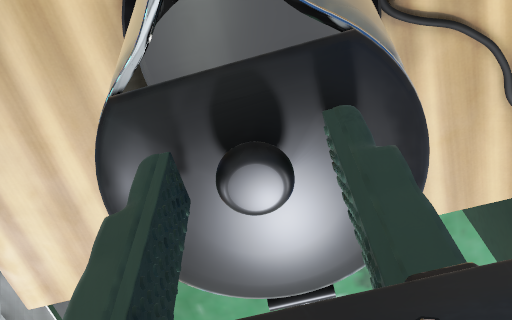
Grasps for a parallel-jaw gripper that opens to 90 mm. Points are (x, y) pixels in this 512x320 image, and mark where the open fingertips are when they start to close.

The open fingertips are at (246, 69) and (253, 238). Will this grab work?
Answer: Yes

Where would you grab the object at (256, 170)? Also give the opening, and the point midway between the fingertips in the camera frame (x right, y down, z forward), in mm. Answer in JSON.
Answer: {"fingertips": [[184, 162], [328, 160]], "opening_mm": 47, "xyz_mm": [0, 0, 157]}

